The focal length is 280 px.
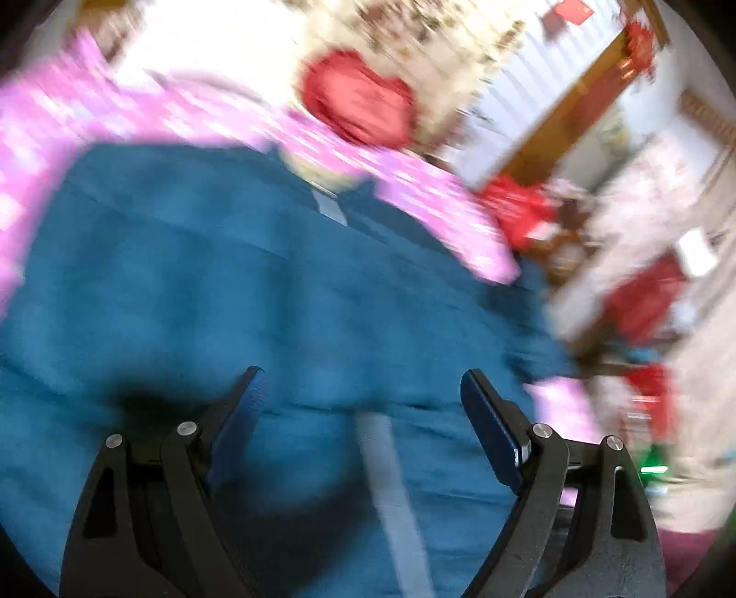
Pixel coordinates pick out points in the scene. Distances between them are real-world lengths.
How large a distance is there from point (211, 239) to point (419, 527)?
0.827 feet

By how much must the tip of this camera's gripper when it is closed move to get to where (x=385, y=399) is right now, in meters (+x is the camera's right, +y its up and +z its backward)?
(0.016, -0.037, -0.069)

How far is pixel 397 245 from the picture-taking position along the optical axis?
339mm

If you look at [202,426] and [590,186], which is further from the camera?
[590,186]

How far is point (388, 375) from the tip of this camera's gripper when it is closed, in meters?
0.09

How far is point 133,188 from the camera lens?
15.5 centimetres

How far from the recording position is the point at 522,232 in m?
1.13

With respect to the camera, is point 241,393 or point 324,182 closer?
point 241,393

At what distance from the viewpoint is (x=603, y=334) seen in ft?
4.20

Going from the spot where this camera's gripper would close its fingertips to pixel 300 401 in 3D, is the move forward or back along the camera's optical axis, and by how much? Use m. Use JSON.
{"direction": "forward", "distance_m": 0.029}

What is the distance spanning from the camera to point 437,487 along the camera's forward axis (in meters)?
0.17

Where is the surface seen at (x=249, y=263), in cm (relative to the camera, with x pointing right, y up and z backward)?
(-8.7, 2.8, -20.1)

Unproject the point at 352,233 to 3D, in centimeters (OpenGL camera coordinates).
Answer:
(-1.3, 7.2, -29.5)

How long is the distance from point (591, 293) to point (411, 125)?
142.1cm

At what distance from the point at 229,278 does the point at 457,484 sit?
22.8 centimetres

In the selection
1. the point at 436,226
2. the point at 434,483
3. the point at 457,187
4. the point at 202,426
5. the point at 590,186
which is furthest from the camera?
the point at 590,186

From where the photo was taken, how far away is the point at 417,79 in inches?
30.64

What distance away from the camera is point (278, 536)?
98mm

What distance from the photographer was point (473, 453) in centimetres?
20.4

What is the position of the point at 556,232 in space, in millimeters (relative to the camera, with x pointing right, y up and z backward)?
(903, 320, -1081)

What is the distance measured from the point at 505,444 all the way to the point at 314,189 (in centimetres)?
32.4

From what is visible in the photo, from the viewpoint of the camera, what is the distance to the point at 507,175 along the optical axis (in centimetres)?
122.9

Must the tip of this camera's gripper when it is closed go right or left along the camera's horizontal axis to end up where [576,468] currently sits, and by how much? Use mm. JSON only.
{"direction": "right", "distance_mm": 62}

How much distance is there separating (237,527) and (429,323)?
10.06 inches

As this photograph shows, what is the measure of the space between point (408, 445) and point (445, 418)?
52 millimetres

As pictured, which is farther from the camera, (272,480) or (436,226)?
(436,226)

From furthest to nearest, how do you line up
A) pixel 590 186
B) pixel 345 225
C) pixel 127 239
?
pixel 590 186
pixel 345 225
pixel 127 239
